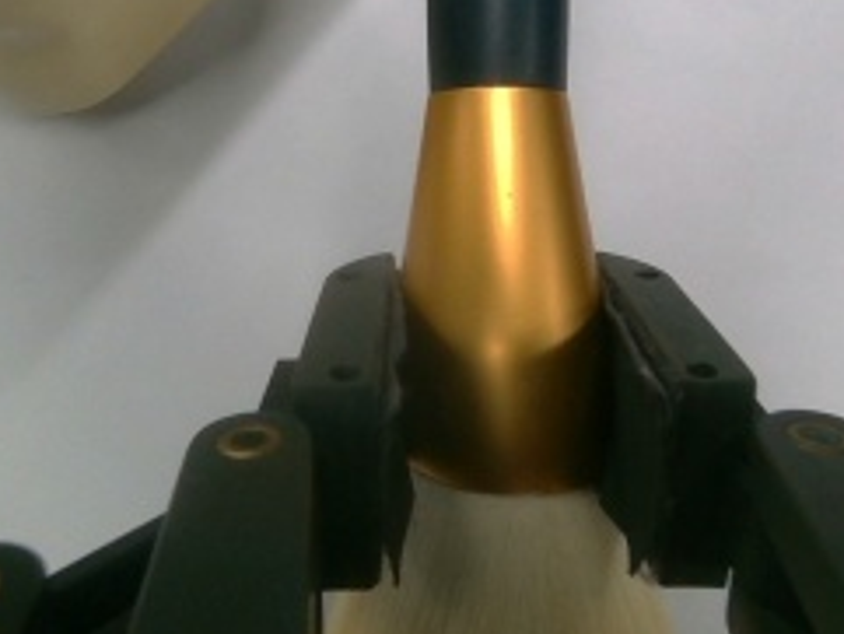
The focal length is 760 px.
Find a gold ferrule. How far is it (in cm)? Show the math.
Pixel: (499, 281)
Edge pixels: (495, 88), (504, 491)
Size in pixels = sqrt((504 - 495)^2 + (491 - 88)^2) = 403 px
Actual size: about 4.2 cm
Distance = focal length * actual size / size in pixels = 760 * 4.2 / 403 = 7.9 cm
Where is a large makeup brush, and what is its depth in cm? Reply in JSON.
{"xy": [516, 611], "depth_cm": 7.8}
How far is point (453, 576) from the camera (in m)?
0.080
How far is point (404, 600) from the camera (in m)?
0.082
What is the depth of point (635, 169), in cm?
17.3
